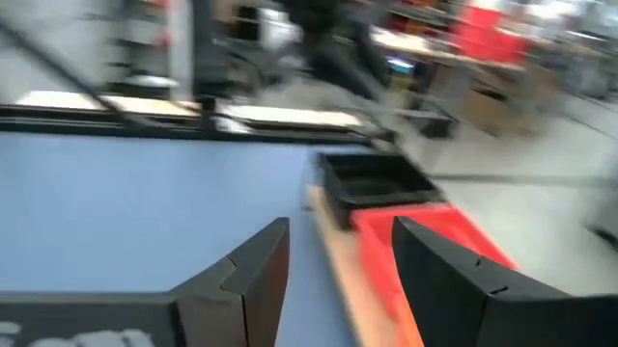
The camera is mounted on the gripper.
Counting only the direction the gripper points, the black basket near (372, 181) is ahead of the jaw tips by 38.1cm.
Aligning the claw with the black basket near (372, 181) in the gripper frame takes 9.1cm to the right and 13.4cm down.
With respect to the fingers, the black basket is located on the right.
